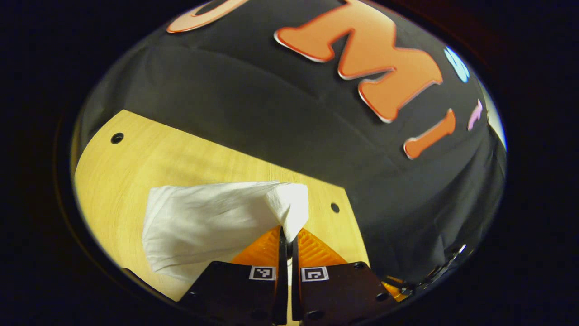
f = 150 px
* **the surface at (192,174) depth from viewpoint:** 13.4 inches.
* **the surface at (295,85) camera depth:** 10.5 inches.
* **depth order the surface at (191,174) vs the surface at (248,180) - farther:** The surface at (248,180).
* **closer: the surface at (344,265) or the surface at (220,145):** The surface at (344,265).
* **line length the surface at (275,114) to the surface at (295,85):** 3.8 inches.
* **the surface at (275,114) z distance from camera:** 13.1 inches.
